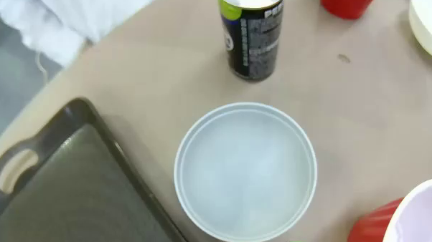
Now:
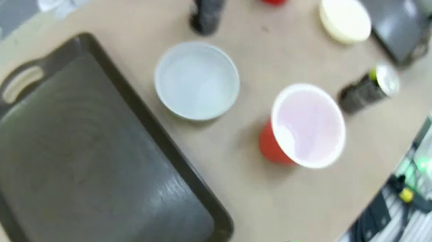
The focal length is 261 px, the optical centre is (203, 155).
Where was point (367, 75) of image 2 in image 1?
out of view
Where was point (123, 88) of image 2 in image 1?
[137, 181]
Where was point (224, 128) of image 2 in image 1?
[296, 235]
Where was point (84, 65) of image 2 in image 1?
[85, 144]
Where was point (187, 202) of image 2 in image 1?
out of view
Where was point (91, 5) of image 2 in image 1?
[92, 54]
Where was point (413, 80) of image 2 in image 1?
out of view
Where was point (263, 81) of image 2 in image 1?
[352, 147]
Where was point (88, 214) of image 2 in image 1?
out of view
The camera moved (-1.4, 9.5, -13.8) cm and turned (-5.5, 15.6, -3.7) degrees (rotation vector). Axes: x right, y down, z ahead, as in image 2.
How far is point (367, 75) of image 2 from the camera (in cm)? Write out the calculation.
Same point in image 1: out of view, so can't triangulate
Depth by eye ~ 32.4 cm
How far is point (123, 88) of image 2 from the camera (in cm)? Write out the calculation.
Same point in image 1: (137, 181)
Lens distortion: too large to triangulate
Depth by eye ~ 36.2 cm
